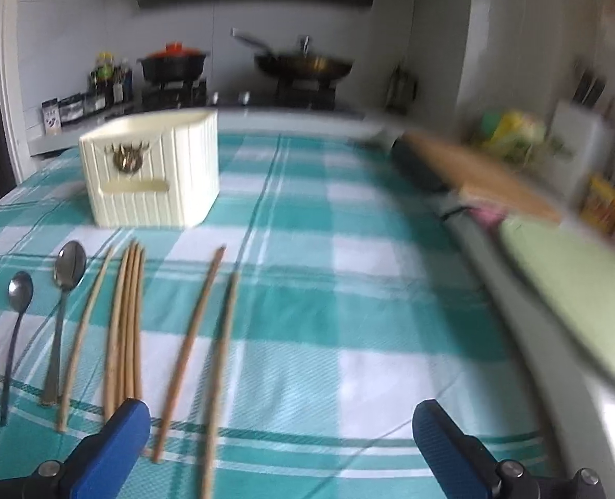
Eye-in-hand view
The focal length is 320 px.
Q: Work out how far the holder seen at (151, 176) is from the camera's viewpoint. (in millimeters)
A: 324
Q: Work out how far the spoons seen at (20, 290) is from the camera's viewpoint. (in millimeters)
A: 228
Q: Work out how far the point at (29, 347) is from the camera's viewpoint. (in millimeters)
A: 191
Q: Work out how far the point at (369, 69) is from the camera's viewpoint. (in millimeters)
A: 1150
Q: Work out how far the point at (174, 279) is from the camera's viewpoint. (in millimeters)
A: 288
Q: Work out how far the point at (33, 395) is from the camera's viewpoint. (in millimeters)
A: 157
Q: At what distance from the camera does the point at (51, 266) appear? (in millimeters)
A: 287
